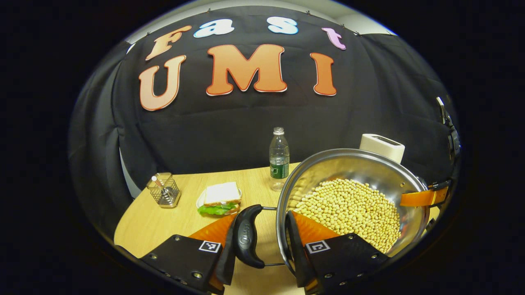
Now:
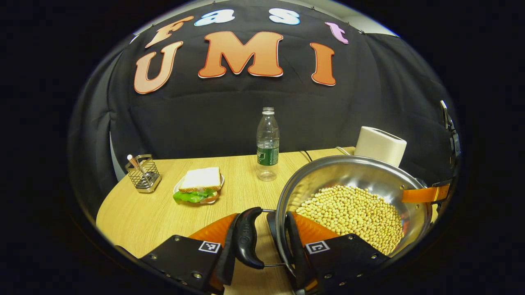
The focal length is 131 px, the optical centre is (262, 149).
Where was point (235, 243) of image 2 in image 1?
on the gripper
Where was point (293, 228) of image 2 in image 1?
on the gripper
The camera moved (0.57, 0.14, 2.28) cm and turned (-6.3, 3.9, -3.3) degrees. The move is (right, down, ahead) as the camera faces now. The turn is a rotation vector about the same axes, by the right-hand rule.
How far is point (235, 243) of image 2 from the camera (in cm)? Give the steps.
Match in image 1: it moves with the camera, so can't triangulate
Estimated depth: about 7.5 cm
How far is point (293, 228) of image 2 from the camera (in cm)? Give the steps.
Match in image 1: it moves with the camera, so can't triangulate
Estimated depth: about 9.2 cm
